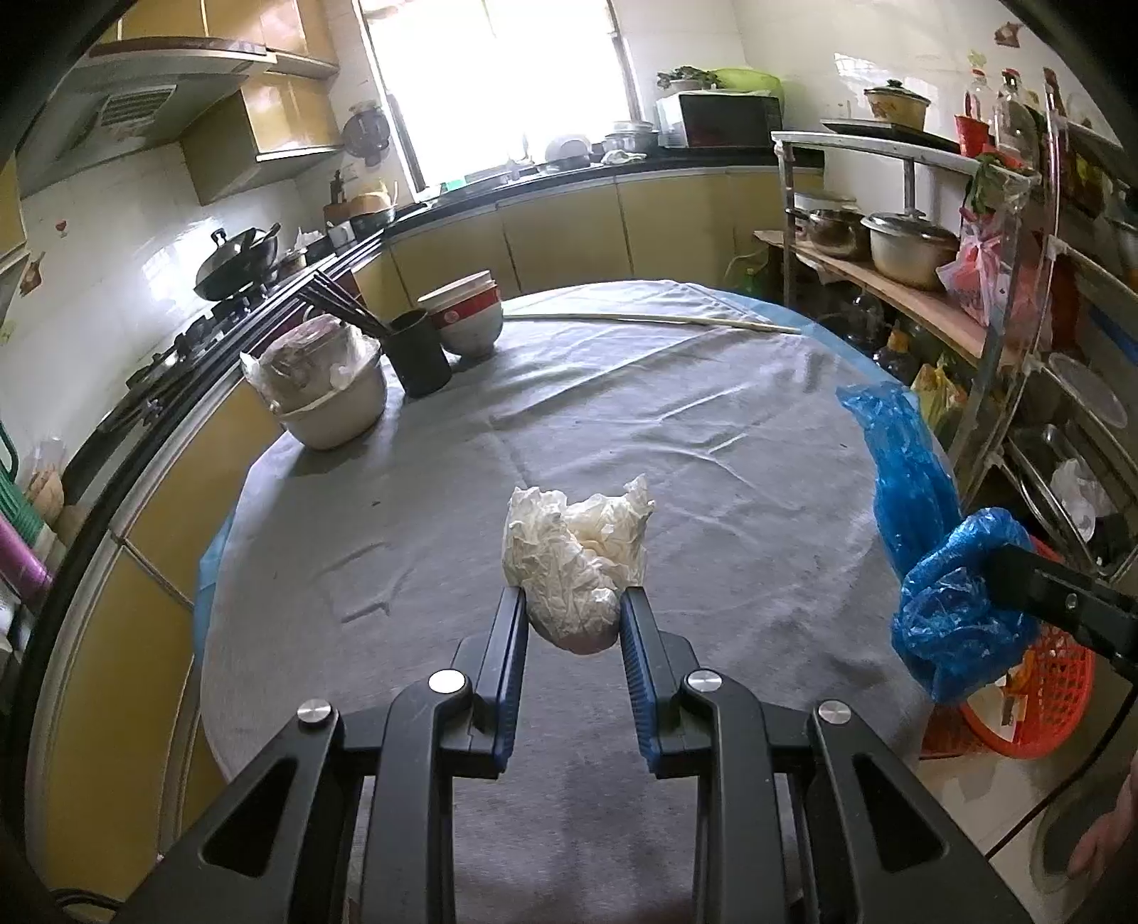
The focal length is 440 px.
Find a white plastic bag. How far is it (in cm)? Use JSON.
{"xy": [575, 556], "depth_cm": 11.3}
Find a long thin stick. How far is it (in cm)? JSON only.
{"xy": [685, 319], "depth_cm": 56.4}
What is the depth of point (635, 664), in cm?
9.1
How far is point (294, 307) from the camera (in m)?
0.802
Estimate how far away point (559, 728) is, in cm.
23.6
